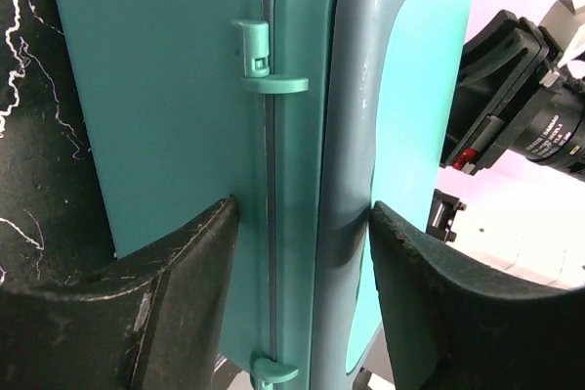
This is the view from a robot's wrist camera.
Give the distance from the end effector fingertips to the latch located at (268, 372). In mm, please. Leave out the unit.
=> 74
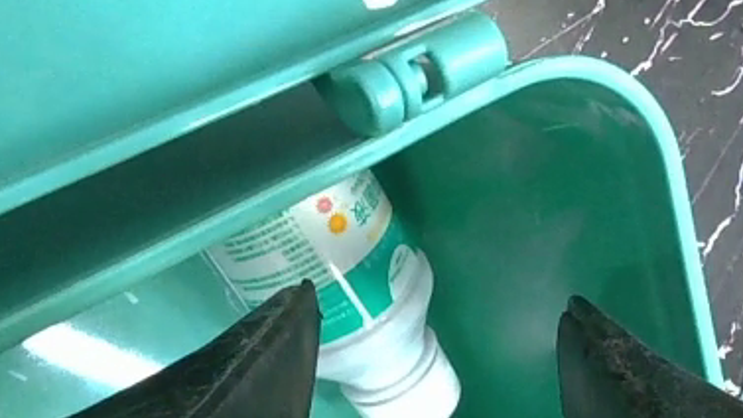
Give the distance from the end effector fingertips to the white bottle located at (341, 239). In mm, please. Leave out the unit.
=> 35
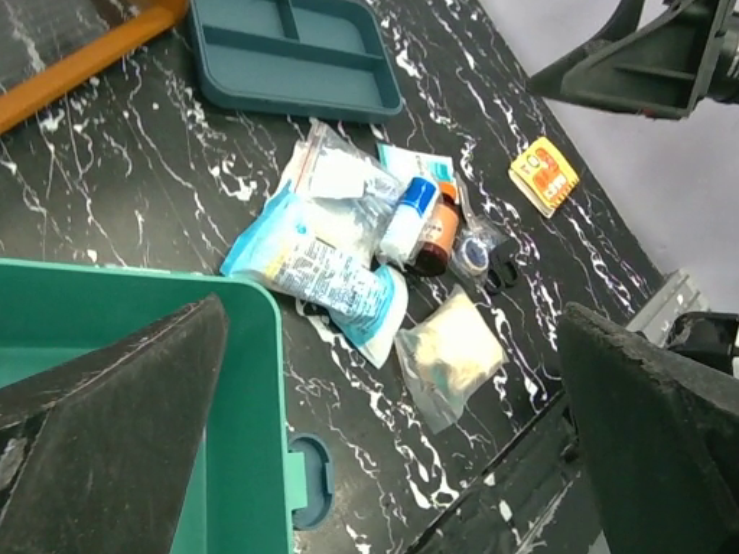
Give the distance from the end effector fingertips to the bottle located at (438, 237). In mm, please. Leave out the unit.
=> 383
